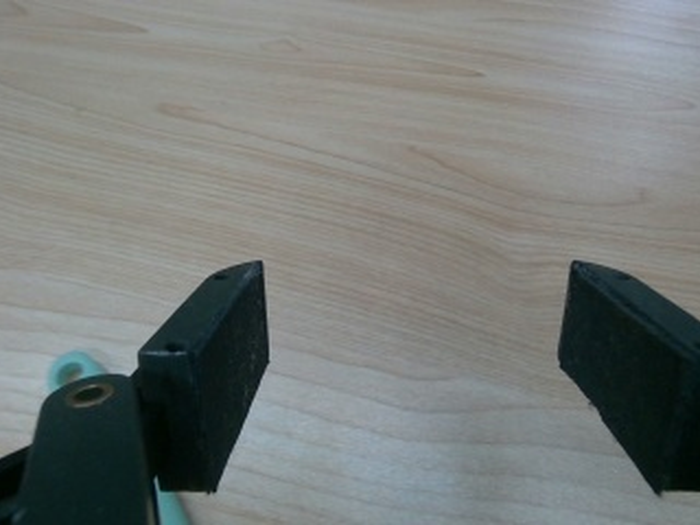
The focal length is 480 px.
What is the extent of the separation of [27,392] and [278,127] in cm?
13.5

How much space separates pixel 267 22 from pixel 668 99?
0.673 ft

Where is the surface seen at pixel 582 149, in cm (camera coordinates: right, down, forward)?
(10.1, -4.9, 20.0)

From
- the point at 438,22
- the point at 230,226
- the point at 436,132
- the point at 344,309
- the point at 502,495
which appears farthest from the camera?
the point at 438,22

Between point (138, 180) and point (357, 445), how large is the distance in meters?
0.137

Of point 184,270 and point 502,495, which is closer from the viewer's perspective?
point 502,495

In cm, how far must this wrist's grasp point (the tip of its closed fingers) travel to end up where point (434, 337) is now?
5.0

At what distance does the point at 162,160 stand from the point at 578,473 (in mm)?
191

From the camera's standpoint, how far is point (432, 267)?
6.72 inches

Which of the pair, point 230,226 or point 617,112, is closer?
point 230,226

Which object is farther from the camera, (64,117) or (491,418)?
(64,117)

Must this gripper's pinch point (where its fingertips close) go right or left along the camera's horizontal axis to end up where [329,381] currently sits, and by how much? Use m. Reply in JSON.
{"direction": "left", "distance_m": 0.021}

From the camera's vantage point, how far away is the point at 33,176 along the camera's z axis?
0.660 feet

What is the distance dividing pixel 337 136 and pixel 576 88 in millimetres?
118

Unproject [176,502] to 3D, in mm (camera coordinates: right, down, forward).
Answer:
(-47, 64, 130)

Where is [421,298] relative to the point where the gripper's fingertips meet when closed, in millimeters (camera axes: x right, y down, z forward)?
(10, 6, 53)

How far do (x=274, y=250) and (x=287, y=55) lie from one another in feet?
0.387

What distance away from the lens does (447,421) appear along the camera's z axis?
0.142 m

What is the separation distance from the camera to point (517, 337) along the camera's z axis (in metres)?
0.155

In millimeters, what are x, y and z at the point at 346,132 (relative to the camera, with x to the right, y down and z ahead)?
(-1, -57, 209)

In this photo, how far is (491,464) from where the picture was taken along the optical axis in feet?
0.441

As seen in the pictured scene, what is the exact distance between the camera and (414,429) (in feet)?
0.462

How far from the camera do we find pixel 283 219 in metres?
0.185

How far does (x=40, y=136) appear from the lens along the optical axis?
21.3 centimetres

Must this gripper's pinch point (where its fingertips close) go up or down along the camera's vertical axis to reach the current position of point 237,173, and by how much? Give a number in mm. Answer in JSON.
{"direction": "up", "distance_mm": 43}

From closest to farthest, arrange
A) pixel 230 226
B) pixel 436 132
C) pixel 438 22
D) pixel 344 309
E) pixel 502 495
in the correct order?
pixel 502 495
pixel 344 309
pixel 230 226
pixel 436 132
pixel 438 22

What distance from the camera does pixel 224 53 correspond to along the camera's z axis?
0.242 meters
